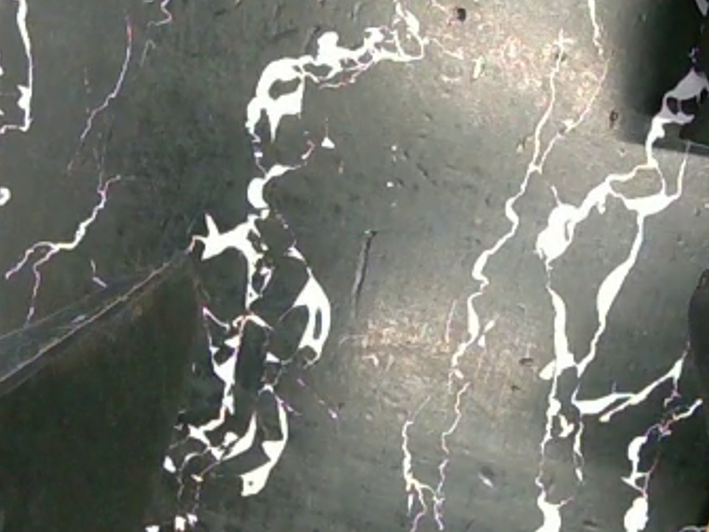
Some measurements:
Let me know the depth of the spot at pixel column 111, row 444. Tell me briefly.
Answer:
Roughly 12.0 cm.
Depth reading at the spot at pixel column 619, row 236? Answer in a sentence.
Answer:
I'd estimate 28.5 cm.
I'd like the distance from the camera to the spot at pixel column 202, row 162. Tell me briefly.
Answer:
Close to 27.8 cm.
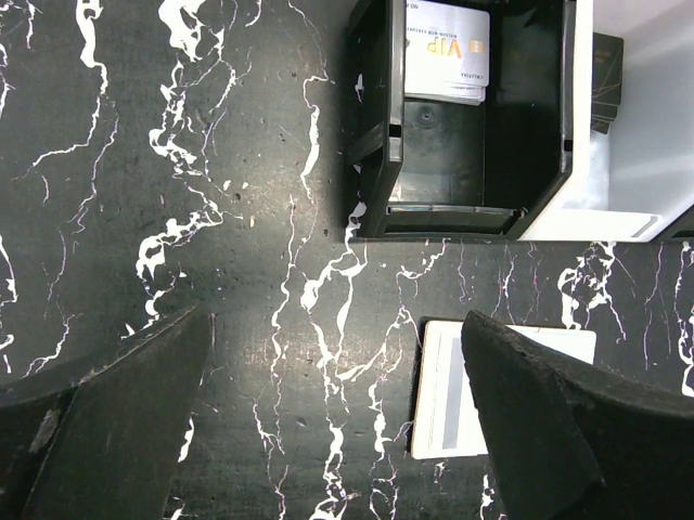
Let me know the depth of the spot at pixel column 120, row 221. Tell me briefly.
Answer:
Roughly 26.3 cm.
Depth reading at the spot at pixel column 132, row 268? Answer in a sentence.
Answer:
I'd estimate 26.6 cm.
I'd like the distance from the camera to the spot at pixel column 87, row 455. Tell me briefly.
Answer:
Close to 7.8 cm.
